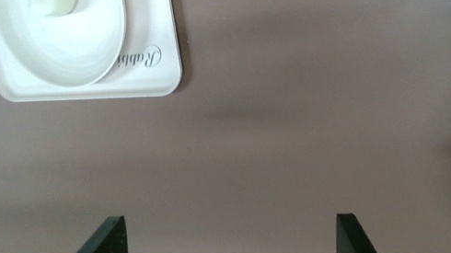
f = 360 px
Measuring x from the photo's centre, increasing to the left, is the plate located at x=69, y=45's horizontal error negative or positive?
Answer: Positive
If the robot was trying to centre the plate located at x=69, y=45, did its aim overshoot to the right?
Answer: Yes
